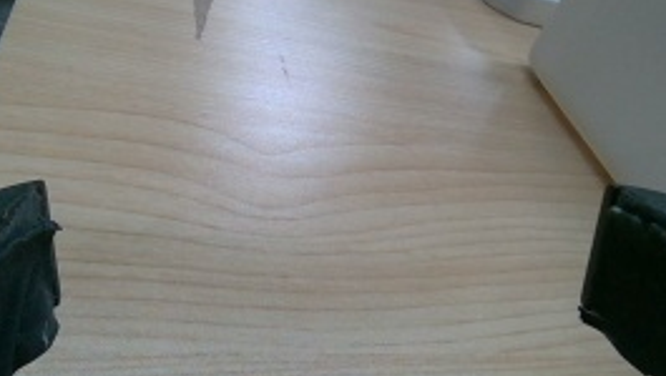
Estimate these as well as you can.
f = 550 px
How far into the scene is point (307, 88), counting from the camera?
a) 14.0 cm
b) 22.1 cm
b
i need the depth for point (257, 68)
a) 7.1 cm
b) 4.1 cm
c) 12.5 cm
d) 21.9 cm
d
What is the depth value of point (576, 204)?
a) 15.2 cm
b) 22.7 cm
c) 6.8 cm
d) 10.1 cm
b
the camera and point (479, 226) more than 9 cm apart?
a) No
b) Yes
b
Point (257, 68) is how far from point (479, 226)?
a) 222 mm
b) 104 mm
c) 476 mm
b
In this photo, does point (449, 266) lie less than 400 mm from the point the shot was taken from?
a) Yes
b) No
a
